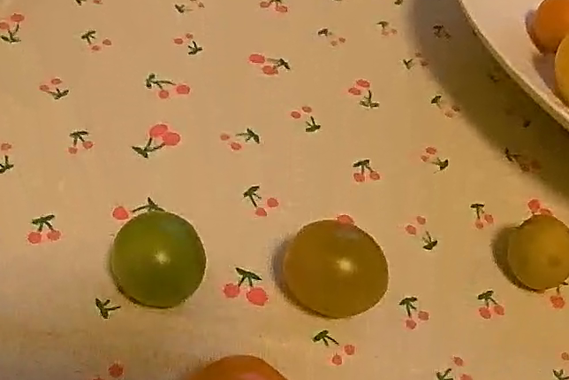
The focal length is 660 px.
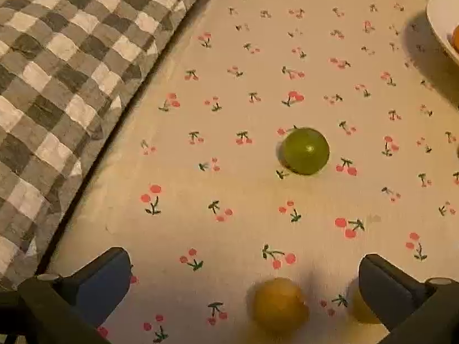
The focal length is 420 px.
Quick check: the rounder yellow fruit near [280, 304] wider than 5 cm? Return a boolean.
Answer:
false
